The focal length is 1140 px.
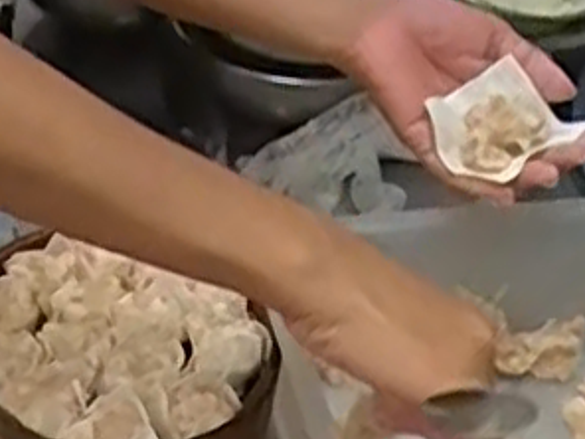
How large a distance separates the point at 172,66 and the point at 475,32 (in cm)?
30.2

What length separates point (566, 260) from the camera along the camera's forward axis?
0.66m

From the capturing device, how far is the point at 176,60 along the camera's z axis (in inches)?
33.88

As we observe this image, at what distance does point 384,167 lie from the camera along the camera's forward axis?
2.560 ft

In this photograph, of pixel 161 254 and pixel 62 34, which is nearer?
pixel 161 254

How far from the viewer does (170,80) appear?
2.856ft

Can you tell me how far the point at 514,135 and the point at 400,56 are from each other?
0.07 m

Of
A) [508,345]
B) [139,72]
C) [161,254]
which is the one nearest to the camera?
[161,254]

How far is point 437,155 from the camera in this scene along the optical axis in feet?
1.99

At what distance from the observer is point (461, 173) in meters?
0.60

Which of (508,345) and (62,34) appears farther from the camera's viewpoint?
(62,34)

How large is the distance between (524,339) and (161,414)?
23.1 centimetres

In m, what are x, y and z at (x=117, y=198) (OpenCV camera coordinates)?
(-0.070, -0.008, 0.451)

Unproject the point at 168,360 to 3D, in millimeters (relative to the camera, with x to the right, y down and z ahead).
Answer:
(-61, 70, 563)

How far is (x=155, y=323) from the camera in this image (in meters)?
0.58

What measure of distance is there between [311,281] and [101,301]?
0.17m

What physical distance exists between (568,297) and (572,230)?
5.3 centimetres

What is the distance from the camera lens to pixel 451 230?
2.074ft

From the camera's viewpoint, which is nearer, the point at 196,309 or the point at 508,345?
the point at 196,309

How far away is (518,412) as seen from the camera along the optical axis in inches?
16.88

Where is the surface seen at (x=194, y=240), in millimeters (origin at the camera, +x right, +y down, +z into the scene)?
(-39, 8, 458)

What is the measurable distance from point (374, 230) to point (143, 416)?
169 millimetres

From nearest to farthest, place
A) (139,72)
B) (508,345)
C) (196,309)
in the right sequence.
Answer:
1. (196,309)
2. (508,345)
3. (139,72)
